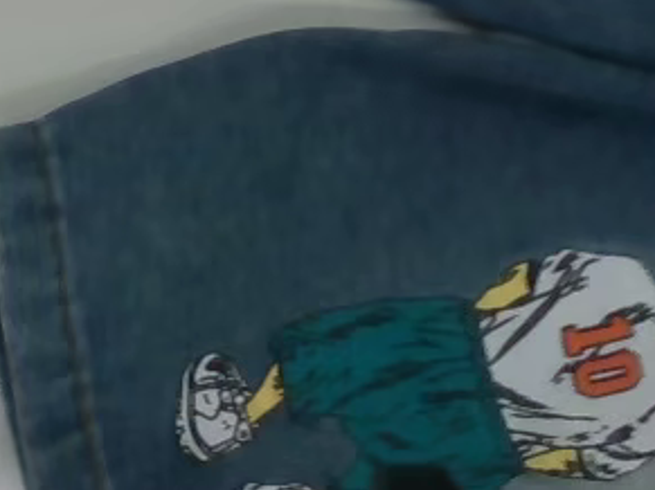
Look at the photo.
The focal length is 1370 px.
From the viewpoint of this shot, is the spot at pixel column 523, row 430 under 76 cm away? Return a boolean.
True
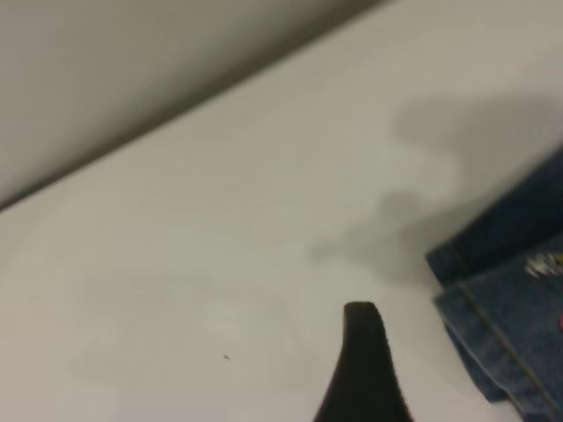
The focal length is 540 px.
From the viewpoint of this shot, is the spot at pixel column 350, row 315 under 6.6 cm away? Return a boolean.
False
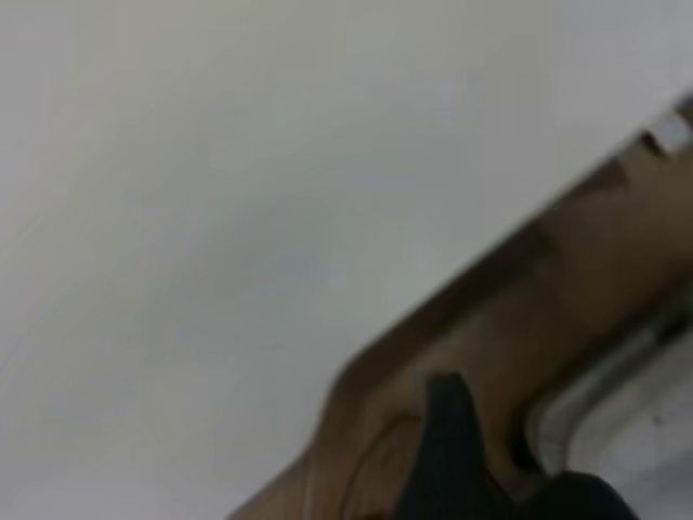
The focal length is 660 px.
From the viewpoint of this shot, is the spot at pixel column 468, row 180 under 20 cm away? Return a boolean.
False
